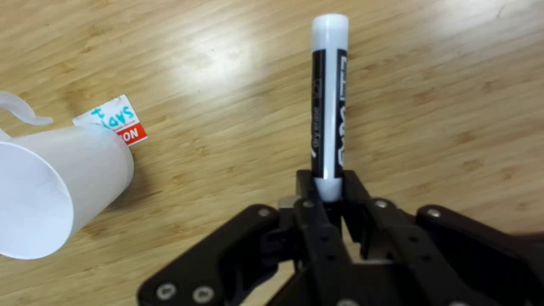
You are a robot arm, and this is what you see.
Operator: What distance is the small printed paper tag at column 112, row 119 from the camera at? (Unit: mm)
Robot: I'd say 240 mm.
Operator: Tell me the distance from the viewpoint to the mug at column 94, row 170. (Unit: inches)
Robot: The mug at column 94, row 170 sits about 7.8 in away.
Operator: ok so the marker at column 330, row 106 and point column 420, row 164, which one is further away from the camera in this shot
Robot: Looks like point column 420, row 164.
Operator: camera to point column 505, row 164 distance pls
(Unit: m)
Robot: I'd say 0.234 m.
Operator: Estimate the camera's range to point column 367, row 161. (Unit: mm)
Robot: 239 mm.
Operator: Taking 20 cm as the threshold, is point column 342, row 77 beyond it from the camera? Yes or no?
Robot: no
